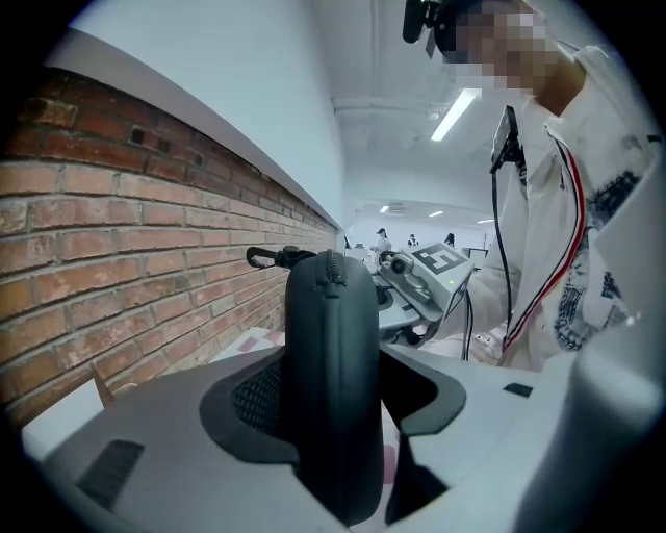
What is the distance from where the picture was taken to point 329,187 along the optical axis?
144.4 cm

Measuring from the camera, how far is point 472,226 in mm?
3291

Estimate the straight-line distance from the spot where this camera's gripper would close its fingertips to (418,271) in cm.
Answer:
12.6

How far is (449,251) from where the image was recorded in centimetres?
17.2

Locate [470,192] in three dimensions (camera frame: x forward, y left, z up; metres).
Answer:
(2.516, -2.988, 1.679)

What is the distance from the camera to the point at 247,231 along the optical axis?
593 mm

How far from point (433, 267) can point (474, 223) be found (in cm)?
487.6

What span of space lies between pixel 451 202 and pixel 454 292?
3790mm

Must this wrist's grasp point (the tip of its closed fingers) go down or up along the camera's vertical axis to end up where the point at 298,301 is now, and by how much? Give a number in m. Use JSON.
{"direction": "up", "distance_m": 0.035}

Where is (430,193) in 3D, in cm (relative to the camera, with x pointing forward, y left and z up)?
(275.0, -203.8, 159.4)

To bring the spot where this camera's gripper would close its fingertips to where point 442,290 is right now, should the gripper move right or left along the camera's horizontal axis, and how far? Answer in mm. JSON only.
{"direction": "right", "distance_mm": 106}

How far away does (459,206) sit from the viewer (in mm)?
2684

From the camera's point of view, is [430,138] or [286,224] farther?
[430,138]

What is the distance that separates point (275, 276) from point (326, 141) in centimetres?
128.4

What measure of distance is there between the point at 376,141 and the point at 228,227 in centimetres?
312.3

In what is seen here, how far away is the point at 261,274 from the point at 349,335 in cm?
72.3

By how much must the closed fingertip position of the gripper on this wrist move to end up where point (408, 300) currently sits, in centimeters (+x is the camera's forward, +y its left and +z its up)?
(5.1, -7.6, 2.0)

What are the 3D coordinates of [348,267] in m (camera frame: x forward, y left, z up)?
(0.097, -0.010, 0.002)

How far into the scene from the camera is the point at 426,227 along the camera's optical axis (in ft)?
11.66

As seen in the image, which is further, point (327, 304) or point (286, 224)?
point (286, 224)

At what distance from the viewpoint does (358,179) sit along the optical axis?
294.3 centimetres

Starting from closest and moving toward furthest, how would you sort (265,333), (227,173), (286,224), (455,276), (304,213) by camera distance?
(455,276), (227,173), (265,333), (286,224), (304,213)

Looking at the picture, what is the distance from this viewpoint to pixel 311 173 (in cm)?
91.2

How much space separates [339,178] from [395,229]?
2.21 m

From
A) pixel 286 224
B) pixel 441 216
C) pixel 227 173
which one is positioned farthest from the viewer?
pixel 441 216

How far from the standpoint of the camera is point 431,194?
2.75 metres

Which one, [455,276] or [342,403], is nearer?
[342,403]
